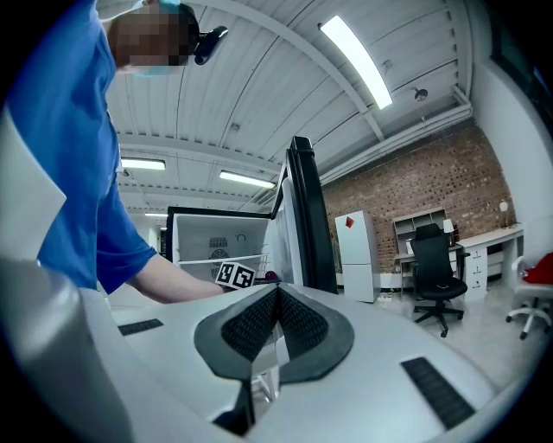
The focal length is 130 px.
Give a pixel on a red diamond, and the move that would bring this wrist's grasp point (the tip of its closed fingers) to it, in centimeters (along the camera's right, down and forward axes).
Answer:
[350,222], offset (120.2, -1.1, 191.1)

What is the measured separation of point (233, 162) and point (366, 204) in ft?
8.847

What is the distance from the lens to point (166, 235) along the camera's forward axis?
33.4 centimetres

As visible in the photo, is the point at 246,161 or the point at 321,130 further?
the point at 246,161

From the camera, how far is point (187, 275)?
0.254 metres

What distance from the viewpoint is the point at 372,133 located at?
6.077 feet

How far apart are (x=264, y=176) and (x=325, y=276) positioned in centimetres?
328.1

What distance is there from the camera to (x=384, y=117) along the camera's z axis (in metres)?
1.422

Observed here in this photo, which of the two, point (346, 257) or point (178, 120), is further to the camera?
point (346, 257)

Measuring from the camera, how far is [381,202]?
208.0 cm

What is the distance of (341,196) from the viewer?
9.030 ft

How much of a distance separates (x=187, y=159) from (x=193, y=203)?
2248mm

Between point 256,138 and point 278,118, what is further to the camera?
point 256,138

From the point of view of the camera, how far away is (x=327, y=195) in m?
3.057

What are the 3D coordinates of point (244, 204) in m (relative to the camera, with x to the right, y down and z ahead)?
(-1.212, -0.552, 4.519)

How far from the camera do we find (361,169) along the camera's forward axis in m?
2.364

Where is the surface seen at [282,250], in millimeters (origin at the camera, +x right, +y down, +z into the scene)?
(12, 100, 426)

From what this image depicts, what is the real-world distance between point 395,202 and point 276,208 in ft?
8.398
